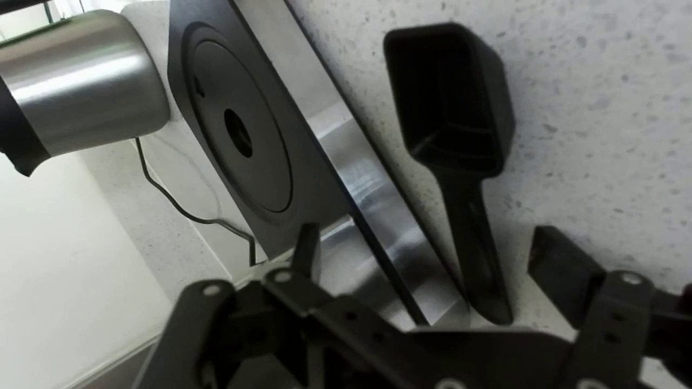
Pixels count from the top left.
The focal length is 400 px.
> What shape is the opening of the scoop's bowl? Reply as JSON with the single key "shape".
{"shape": "rectangular"}
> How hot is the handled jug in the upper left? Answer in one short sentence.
I can't tell its temperature from a photo.
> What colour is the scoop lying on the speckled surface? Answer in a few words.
It is black
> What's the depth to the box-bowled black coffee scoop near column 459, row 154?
155 mm.
